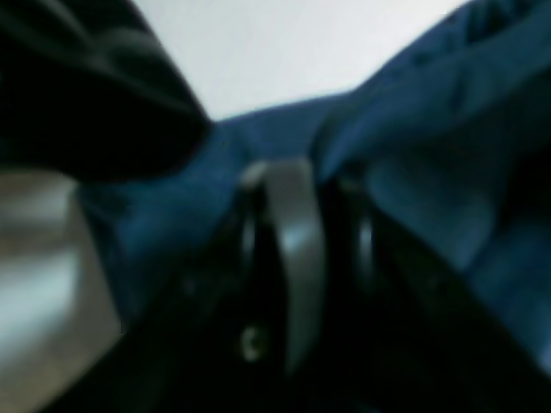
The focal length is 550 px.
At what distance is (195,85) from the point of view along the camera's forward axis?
0.23m

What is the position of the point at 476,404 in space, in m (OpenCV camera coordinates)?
(0.022, 0.022, 0.057)

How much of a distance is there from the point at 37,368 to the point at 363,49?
0.18 meters

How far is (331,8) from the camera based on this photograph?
24.0 cm

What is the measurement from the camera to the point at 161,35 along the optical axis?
23.0cm

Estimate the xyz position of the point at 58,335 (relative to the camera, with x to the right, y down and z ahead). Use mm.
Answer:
(-81, 49, 210)

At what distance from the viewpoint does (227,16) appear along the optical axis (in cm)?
23.5

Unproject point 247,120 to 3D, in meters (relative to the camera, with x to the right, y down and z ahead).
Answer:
(-0.011, -0.034, 0.224)

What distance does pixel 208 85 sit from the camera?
9.00 inches

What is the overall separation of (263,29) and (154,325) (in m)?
0.18

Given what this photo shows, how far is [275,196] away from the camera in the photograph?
9.7cm

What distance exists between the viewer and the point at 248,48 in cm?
23.3

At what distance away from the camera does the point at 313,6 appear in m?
0.24

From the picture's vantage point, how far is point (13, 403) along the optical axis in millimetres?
204
